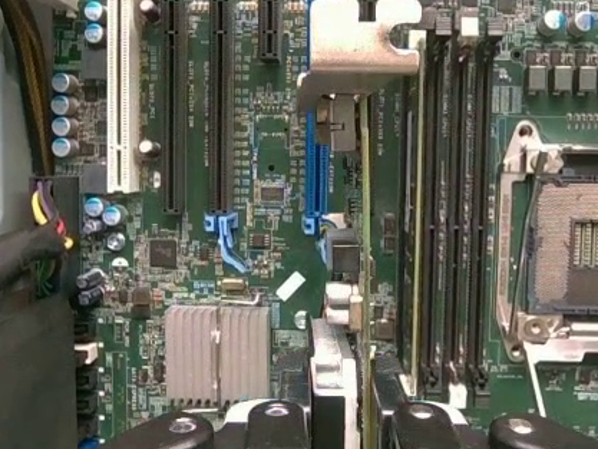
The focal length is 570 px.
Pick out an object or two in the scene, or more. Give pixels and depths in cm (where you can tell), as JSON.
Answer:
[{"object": "gpu", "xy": [349, 320]}, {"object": "CPU socket", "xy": [587, 240], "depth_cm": 23.8}, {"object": "heatsink", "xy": [218, 350], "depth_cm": 24.6}]

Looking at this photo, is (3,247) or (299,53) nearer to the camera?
(3,247)

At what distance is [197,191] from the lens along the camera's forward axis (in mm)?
244

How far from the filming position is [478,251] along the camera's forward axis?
0.239 m

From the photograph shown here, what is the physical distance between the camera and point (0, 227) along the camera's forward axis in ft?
0.726

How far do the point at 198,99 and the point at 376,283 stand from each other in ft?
0.359

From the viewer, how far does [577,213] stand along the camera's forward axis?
9.26 inches

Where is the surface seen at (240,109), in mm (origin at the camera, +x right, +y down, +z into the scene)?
(-25, -49, 240)

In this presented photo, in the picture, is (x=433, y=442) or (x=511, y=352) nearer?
(x=433, y=442)

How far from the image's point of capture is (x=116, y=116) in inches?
9.10

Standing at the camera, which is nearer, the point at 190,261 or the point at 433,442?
the point at 433,442

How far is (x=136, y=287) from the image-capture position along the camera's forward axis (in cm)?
24.9

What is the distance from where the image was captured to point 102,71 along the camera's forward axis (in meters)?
0.236

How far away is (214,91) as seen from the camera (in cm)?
23.8

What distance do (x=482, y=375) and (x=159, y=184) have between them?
159mm

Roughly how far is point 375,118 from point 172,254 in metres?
0.105

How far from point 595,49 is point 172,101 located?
17.9 centimetres

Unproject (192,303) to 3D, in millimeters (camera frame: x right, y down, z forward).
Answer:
(-46, 34, 249)
